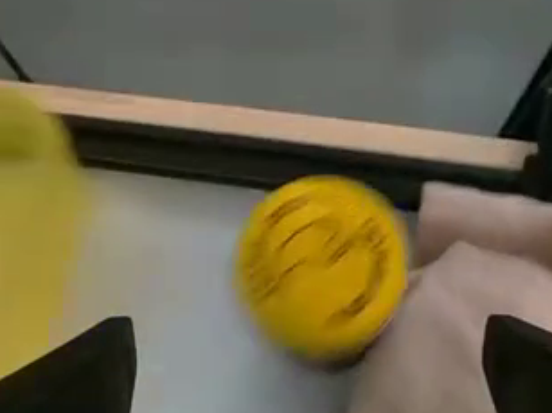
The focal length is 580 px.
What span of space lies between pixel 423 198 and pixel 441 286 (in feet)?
0.155

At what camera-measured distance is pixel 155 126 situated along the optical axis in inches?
11.60

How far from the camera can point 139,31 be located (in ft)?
4.186

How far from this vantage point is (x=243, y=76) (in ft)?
4.281

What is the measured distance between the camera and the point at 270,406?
10.04 inches

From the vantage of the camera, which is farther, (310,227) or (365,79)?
(365,79)

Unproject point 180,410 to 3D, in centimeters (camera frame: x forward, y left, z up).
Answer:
(25.8, 4.3, -9.2)

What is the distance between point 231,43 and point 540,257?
118.6 centimetres

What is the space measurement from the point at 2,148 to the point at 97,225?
64 millimetres

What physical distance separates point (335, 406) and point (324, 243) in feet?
0.386

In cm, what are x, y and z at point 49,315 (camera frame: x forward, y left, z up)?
(27.8, 10.9, -5.3)

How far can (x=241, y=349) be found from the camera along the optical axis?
265 millimetres

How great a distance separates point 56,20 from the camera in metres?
1.309

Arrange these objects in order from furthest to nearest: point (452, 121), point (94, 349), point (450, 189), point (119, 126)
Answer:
1. point (452, 121)
2. point (119, 126)
3. point (450, 189)
4. point (94, 349)

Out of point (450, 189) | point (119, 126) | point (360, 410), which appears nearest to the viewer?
point (360, 410)

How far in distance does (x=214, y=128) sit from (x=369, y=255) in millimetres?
149

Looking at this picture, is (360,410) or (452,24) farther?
(452,24)

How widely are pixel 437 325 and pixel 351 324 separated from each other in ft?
0.211

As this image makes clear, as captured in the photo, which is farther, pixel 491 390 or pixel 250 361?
pixel 250 361

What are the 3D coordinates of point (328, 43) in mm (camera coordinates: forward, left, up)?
(1321, -114, 357)

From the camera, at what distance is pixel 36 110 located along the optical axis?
0.817 feet

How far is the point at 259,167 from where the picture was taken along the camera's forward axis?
0.288 metres

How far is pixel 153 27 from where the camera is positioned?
1278 mm
